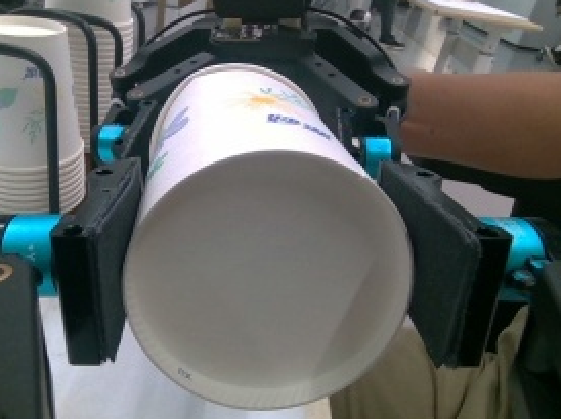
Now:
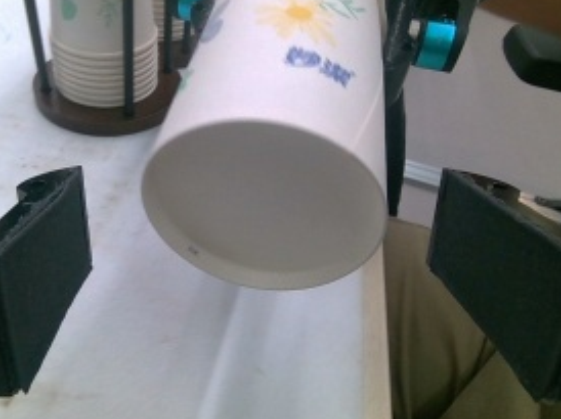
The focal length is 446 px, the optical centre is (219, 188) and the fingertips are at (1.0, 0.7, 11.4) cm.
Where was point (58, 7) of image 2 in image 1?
out of view
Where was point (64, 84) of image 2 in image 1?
out of view
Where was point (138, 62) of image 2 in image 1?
[63, 174]
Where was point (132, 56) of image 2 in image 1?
[57, 169]
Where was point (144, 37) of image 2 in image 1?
[69, 151]
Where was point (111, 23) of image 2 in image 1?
[35, 139]
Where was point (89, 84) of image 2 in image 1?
[12, 199]
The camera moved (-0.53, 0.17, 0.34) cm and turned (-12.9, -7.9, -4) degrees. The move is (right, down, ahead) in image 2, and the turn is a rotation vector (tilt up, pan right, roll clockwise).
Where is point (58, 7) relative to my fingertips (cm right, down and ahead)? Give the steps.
Same point in image 1: out of view, so can't triangulate
Depth ≈ 26.5 cm
Right of the camera = (x - centre x) · depth / focal length = (58 - 219) · 26.5 / 446 = -9.6 cm
Down from the camera = (y - centre y) · depth / focal length = (7 - 188) · 26.5 / 446 = -10.8 cm
Offset = (right, down, depth) - fingertips = (-9.6, -10.8, 26.5) - (1.0, 0.7, 11.4) = (-10.6, -11.5, 15.1) cm
Between the fingers? no
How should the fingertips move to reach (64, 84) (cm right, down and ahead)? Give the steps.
Same point in image 1: out of view, so can't triangulate
Depth ≈ 29.8 cm
Right of the camera = (x - centre x) · depth / focal length = (64 - 219) · 29.8 / 446 = -10.4 cm
Down from the camera = (y - centre y) · depth / focal length = (84 - 188) · 29.8 / 446 = -6.9 cm
Offset = (right, down, depth) - fingertips = (-10.4, -6.9, 29.8) - (1.0, 0.7, 11.4) = (-11.4, -7.6, 18.4) cm
Between the fingers? no
